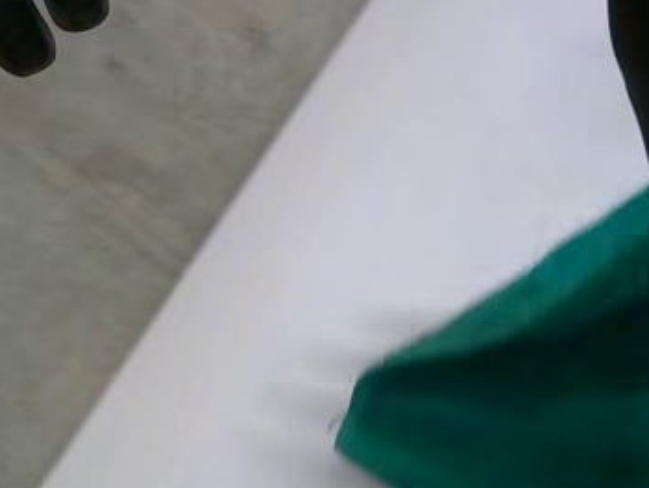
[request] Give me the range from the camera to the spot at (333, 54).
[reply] 694 millimetres
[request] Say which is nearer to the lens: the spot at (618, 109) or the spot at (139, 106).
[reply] the spot at (618, 109)
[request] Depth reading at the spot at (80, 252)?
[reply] 566 millimetres
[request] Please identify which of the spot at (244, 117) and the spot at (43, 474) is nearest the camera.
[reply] the spot at (43, 474)
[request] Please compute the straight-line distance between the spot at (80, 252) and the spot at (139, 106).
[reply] 131 millimetres
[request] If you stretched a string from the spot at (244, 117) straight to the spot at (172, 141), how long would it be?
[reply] 73 millimetres
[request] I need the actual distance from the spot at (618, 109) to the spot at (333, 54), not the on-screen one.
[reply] 418 millimetres
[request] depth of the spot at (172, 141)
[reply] 610 millimetres
